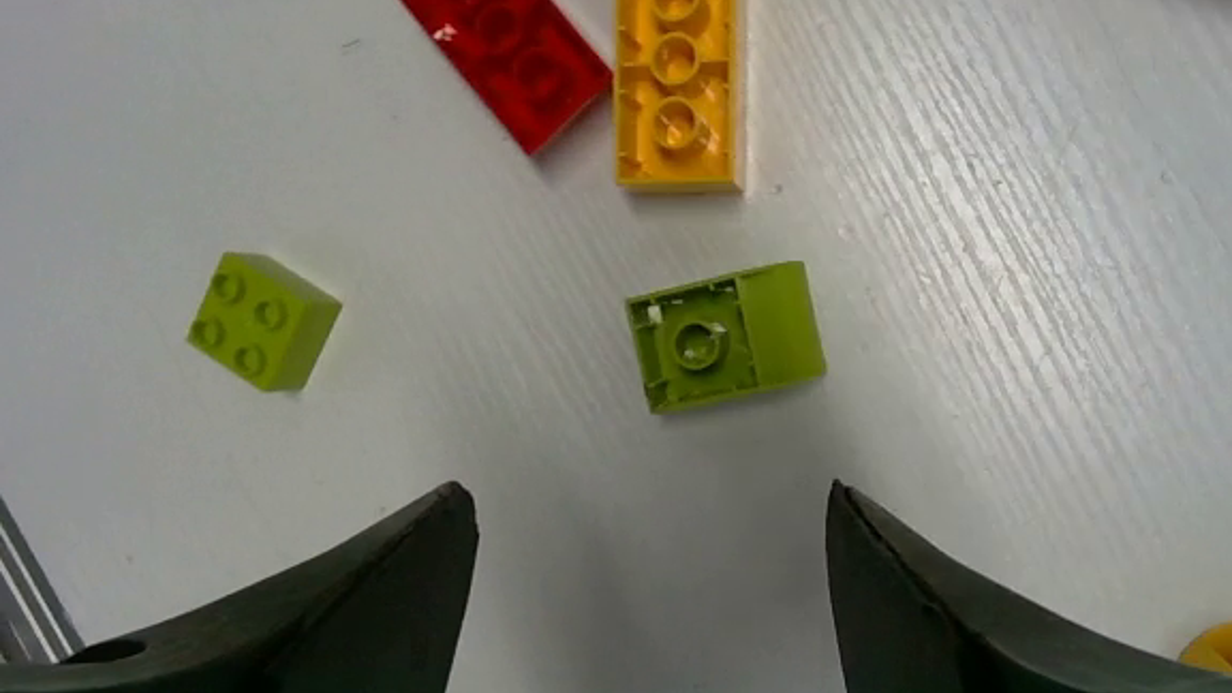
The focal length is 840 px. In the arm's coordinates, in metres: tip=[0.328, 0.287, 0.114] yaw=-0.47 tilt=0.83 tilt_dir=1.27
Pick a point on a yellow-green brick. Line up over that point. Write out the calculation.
Yellow-green brick: pixel (264, 321)
Going straight down, the gripper lands at: (727, 444)
Gap right in the picture ≈ -0.138 m
Gap up in the picture ≈ 0.034 m
Picture right, in the arm's axes = (cos(yaw), sin(yaw)) = (cos(-0.47), sin(-0.47)) = (0.892, -0.453)
Picture up, in the arm's axes = (-sin(yaw), cos(yaw)) = (0.453, 0.892)
Move = gap right * picture right + gap up * picture up = -0.138 * (0.892, -0.453) + 0.034 * (0.453, 0.892) = (-0.108, 0.093) m
Goal = tip + move = (0.328, 0.287) + (-0.108, 0.093) = (0.220, 0.380) m
Length of the move = sqrt((-0.108)^2 + 0.093^2) = 0.143 m
Lined up to begin with (within 0.02 m)? 0.143 >= 0.02, so no
